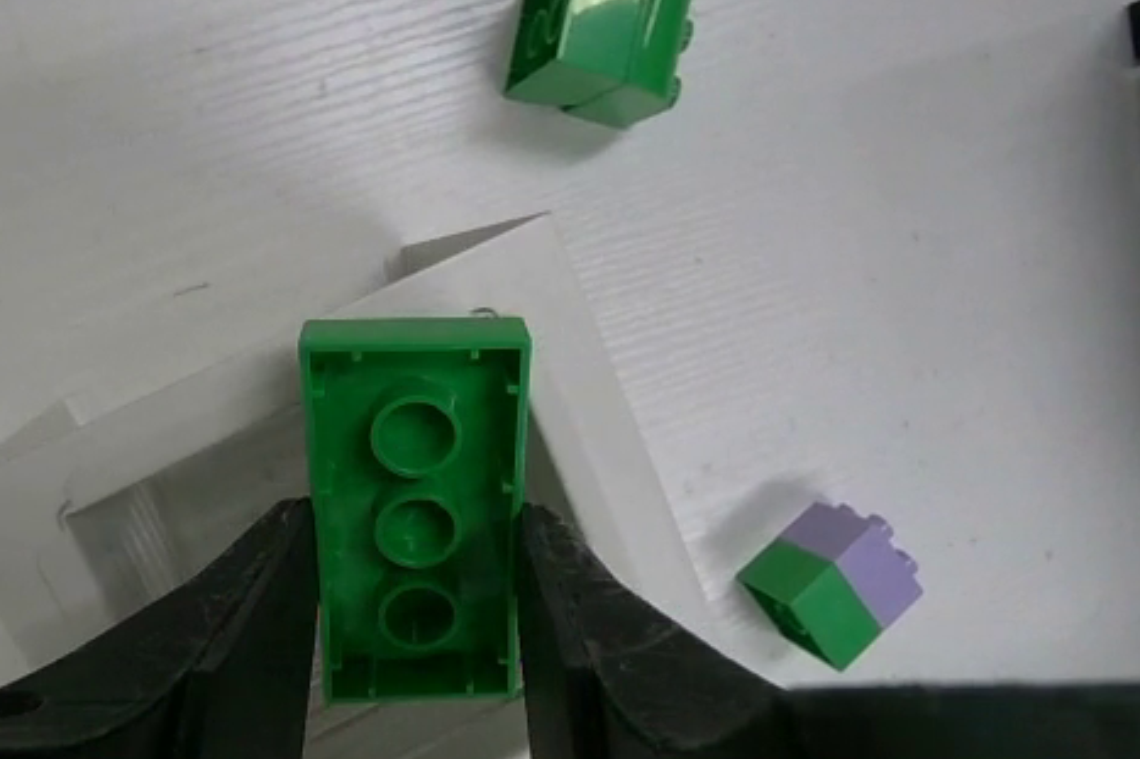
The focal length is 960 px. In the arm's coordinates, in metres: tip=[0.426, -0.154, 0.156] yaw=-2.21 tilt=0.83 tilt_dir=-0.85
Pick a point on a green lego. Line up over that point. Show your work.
Green lego: at (416, 403)
Spot straight below the gripper: (416, 522)
Offset right in the picture ≈ -0.003 m
Offset up in the picture ≈ 0.019 m
Picture right, in the arm's axes = (cos(yaw), sin(yaw)) = (cos(-2.21), sin(-2.21)) = (-0.597, -0.803)
Picture up, in the arm's axes = (-sin(yaw), cos(yaw)) = (0.803, -0.597)
Move = offset right × picture right + offset up × picture up = -0.003 × (-0.597, -0.803) + 0.019 × (0.803, -0.597) = (0.017, -0.009) m
New position = tip + move = (0.426, -0.154) + (0.017, -0.009) = (0.443, -0.163) m
Distance to move = √(0.017² + (-0.009)²) = 0.019 m
Already lined up (within 0.02 m)? 0.019 < 0.02, so yes
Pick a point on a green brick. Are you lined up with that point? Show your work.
Green brick: at (797, 586)
Spot straight below the gripper: (416, 522)
Offset right in the picture ≈ 0.142 m
Offset up in the picture ≈ -0.049 m
Picture right, in the arm's axes = (cos(yaw), sin(yaw)) = (cos(-2.21), sin(-2.21)) = (-0.597, -0.803)
Picture up, in the arm's axes = (-sin(yaw), cos(yaw)) = (0.803, -0.597)
Move = offset right × picture right + offset up × picture up = 0.142 × (-0.597, -0.803) + (-0.049) × (0.803, -0.597) = (-0.124, -0.085) m
New position = tip + move = (0.426, -0.154) + (-0.124, -0.085) = (0.302, -0.239) m
Distance to move = √((-0.124)² + (-0.085)²) = 0.150 m
Lined up (within 0.02 m)? 0.150 ≥ 0.02, so no
